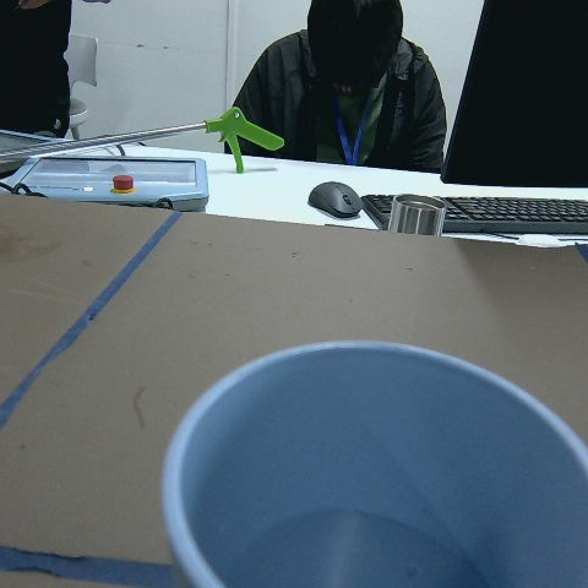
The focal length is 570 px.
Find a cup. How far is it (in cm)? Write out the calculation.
Pixel: (415, 214)
Opposite edges: (391, 212), (443, 217)
Apparent span = sqrt((443 - 391)^2 + (217 - 212)^2) = 52 px
Real span ≈ 5.4 cm
Distance from the camera = focal length * real span / apparent span = 570 * 5.4 / 52 = 59.2 cm
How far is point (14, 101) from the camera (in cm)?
149.5
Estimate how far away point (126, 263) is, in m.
0.450
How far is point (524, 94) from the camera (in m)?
0.581
